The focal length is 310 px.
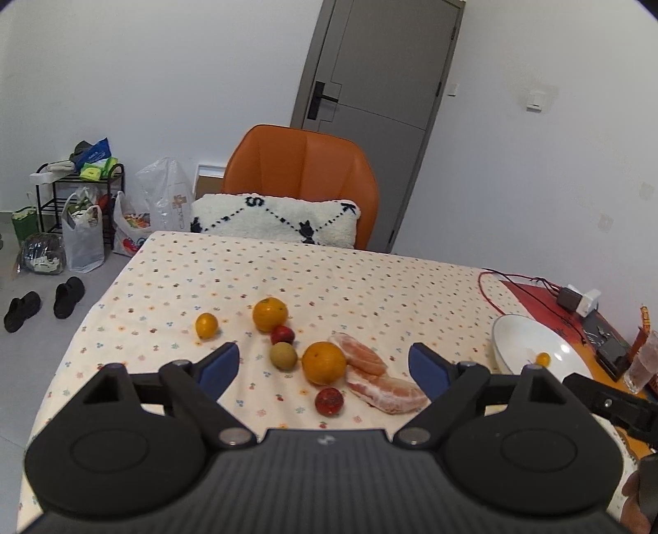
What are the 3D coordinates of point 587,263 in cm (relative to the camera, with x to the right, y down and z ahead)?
(89.7, -3.8, 75.8)

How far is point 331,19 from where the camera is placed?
130.7 centimetres

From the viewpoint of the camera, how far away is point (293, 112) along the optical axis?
5.248 ft

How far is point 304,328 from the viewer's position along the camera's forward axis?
352 millimetres

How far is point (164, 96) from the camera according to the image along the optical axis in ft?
4.524

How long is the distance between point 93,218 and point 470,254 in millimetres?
1958

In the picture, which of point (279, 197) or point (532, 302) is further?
point (279, 197)

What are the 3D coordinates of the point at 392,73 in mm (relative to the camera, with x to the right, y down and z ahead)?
(407, -1234, 1547)

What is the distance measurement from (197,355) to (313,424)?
130 mm

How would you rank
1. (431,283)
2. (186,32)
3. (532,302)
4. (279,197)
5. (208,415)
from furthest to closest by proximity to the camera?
(186,32), (279,197), (532,302), (431,283), (208,415)

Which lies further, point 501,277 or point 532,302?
point 501,277

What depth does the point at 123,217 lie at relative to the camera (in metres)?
1.466

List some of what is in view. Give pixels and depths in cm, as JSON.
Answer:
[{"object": "dotted tablecloth", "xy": [329, 279], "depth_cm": 46.0}]

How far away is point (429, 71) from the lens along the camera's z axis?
156.3cm

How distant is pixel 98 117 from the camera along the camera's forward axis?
131.0 cm

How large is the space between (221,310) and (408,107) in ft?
6.092

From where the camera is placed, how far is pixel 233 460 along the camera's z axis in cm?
5.0

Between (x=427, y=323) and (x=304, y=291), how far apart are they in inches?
7.09
